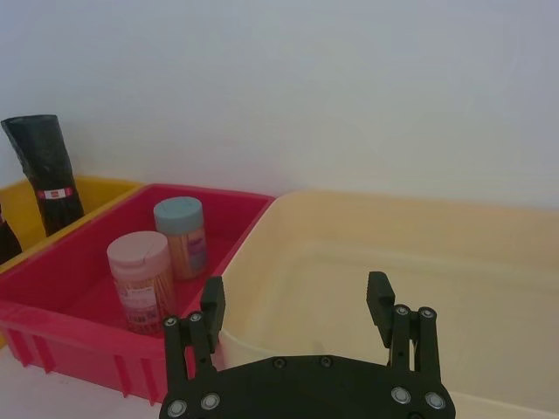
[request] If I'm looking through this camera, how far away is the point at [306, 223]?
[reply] 41.8 cm.
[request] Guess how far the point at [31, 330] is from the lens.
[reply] 23.0 cm.
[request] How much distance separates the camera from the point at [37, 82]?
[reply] 43.8 cm.
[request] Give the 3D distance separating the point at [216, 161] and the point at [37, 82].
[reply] 25.5 cm.
